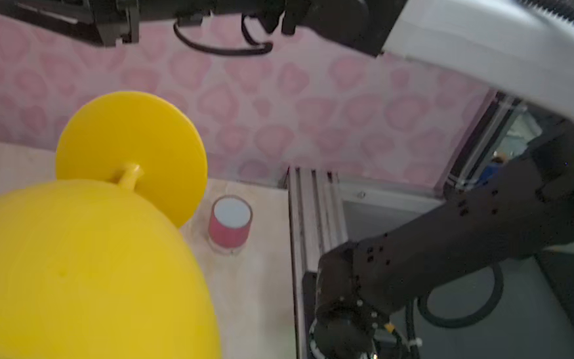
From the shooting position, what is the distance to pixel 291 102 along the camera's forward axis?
74.2 centimetres

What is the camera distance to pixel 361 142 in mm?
801

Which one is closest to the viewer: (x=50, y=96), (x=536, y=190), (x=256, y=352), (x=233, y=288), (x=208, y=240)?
(x=536, y=190)

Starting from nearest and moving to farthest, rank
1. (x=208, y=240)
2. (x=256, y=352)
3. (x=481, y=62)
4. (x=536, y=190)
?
(x=481, y=62)
(x=536, y=190)
(x=256, y=352)
(x=208, y=240)

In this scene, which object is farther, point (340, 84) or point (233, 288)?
point (340, 84)

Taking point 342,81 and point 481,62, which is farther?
point 342,81

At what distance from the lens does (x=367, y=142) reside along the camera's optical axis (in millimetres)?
801

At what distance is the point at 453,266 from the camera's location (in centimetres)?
42.6

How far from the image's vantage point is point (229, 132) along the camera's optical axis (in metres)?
0.775

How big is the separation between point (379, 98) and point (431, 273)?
37.0 centimetres

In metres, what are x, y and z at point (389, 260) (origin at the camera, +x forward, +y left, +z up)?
(0.462, -0.097, -0.072)

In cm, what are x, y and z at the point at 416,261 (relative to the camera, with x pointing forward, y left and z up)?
(44.0, -11.6, -6.9)

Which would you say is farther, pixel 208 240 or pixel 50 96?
pixel 50 96

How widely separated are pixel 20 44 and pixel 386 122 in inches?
24.32

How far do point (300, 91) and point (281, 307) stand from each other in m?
0.318

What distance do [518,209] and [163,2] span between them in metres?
0.308

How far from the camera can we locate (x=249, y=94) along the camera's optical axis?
28.68 inches

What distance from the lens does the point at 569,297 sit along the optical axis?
0.752 m

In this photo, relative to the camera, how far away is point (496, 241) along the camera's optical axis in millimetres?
397

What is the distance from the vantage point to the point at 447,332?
2.169 ft

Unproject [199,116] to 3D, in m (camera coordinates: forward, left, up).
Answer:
(0.751, 0.158, 0.104)

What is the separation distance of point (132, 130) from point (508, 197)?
13.27 inches

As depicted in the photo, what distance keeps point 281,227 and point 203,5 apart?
0.470 m
